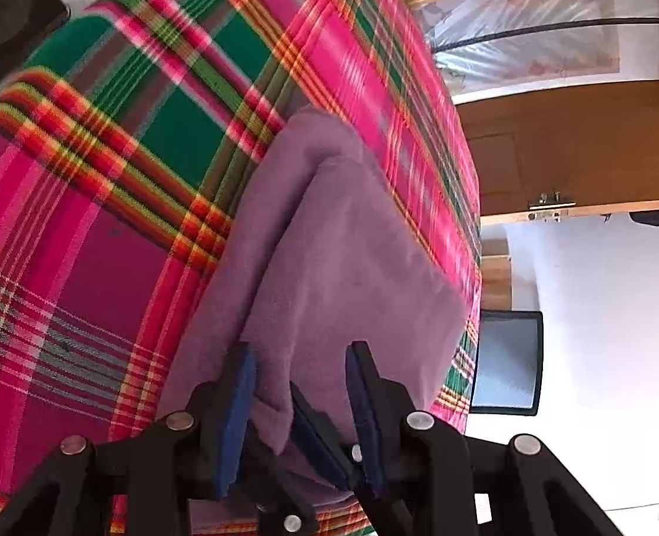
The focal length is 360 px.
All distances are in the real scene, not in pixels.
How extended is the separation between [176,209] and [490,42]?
1956 millimetres

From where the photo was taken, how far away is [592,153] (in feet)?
3.750

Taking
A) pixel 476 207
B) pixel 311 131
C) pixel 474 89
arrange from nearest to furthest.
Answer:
pixel 311 131 → pixel 476 207 → pixel 474 89

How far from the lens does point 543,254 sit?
4.817ft

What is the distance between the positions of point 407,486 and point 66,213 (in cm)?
12.9

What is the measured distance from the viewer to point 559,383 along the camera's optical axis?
121.2cm

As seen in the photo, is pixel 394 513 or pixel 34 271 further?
pixel 394 513

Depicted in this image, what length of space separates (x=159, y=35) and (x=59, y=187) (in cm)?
8.4

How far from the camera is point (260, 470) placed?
11.7 centimetres

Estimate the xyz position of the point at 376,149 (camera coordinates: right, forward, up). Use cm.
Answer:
(4.2, 30.2, 10.2)

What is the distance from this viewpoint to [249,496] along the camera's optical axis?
11.8 centimetres

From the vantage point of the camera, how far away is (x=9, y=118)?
0.246ft

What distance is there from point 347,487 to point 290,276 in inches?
3.84

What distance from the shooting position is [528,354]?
1290 mm

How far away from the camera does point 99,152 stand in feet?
0.347

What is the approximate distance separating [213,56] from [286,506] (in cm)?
20.4

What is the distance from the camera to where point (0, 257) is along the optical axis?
7.6 centimetres

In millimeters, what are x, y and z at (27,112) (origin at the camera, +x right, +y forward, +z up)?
(-100, 80, 52)

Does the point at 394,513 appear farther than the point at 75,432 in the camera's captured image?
Yes

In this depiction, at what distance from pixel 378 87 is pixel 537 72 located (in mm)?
1859

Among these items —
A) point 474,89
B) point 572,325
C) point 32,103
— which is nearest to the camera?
point 32,103

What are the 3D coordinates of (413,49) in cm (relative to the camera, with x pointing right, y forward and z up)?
(13.3, 46.4, 32.7)
